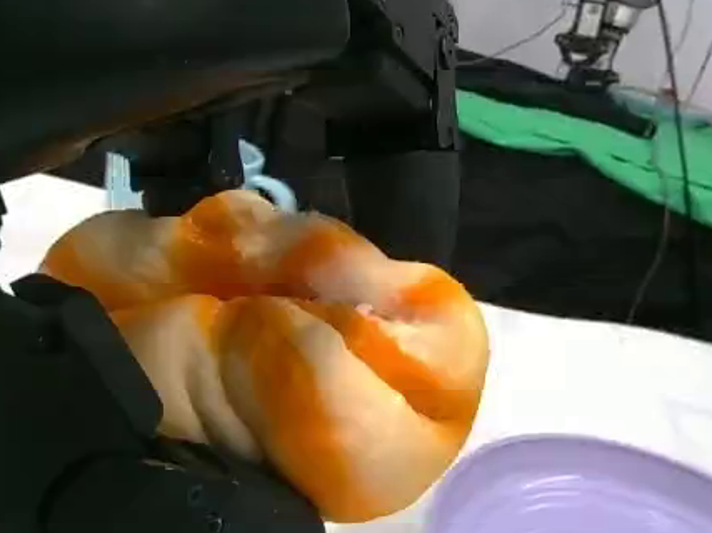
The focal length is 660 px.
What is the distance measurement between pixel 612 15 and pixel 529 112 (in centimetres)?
45.8

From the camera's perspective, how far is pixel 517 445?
0.289 m

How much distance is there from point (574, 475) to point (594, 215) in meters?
0.462

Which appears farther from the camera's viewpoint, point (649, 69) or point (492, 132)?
point (649, 69)

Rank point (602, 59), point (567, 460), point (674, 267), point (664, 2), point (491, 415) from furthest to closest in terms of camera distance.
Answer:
point (664, 2)
point (602, 59)
point (674, 267)
point (491, 415)
point (567, 460)

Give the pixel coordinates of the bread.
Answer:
[294,367]

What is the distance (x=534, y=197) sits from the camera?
0.713 meters

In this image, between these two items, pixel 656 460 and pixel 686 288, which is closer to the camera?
pixel 656 460

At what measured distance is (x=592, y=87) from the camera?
3.959 ft

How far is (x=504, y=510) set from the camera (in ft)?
0.900

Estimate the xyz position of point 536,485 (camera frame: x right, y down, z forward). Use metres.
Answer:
(0.078, 0.095, 0.289)

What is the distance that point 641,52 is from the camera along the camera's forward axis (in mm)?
1891

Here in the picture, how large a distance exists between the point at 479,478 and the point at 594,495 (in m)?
0.063

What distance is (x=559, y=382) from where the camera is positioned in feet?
1.391

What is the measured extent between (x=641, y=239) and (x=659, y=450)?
0.380 meters

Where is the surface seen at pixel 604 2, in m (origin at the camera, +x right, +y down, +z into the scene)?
(0.410, -0.438, 1.053)

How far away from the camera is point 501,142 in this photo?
70.7 centimetres

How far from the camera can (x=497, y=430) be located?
1.171ft
